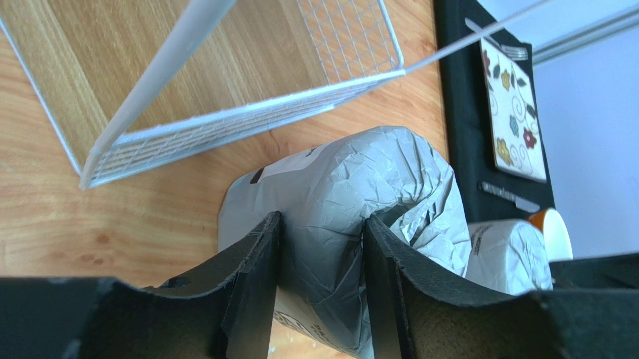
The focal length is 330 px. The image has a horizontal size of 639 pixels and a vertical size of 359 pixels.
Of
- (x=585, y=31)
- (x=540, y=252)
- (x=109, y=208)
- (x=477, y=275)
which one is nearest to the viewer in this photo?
(x=109, y=208)

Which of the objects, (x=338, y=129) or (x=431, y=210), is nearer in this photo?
(x=431, y=210)

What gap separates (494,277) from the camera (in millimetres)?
220

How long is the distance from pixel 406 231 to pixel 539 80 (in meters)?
0.755

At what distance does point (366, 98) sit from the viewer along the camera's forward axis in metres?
0.327

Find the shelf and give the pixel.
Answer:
(247, 119)

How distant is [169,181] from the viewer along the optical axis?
19.4cm

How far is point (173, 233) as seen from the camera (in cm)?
19.1

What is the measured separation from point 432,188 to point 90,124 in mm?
173

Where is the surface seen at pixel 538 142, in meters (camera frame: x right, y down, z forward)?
(0.395, -0.074, 0.590)

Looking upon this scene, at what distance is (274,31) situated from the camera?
250 mm

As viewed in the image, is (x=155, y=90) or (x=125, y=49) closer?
(x=155, y=90)

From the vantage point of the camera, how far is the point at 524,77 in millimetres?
598

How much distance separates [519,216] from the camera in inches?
20.03

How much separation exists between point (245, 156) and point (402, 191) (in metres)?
0.127

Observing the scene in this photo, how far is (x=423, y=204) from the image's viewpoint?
14.7 cm

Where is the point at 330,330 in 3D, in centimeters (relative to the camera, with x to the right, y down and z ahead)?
(0.2, 5.6, 12.1)

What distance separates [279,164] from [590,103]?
0.729m
